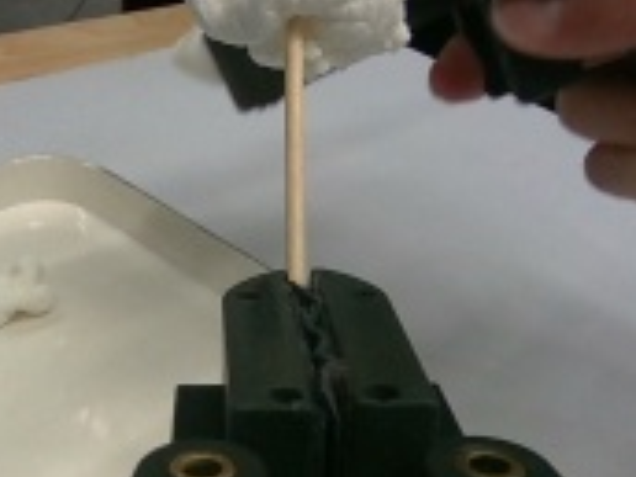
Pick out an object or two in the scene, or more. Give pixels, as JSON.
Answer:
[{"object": "skewer", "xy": [293, 149]}]

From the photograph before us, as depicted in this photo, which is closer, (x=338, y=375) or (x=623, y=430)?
(x=338, y=375)

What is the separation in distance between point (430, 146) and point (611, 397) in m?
0.196

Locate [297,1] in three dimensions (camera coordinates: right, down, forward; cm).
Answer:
(-0.4, -4.3, 15.3)

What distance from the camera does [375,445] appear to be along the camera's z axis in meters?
0.079

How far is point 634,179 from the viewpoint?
233 millimetres

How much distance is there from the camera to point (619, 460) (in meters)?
0.282

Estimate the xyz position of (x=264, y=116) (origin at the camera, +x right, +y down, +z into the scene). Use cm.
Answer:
(-3.1, -6.6, 44.7)

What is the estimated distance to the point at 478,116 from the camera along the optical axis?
0.514 meters

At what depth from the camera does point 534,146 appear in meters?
0.497

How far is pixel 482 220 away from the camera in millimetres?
404

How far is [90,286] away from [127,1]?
124.6cm

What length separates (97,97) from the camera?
0.423 m

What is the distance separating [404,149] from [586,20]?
10.15 inches

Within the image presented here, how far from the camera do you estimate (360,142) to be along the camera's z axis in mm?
448

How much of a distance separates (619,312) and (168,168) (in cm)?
21.1

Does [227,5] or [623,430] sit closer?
[227,5]

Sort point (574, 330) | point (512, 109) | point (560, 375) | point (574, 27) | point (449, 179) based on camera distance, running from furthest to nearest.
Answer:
point (512, 109), point (449, 179), point (574, 330), point (560, 375), point (574, 27)
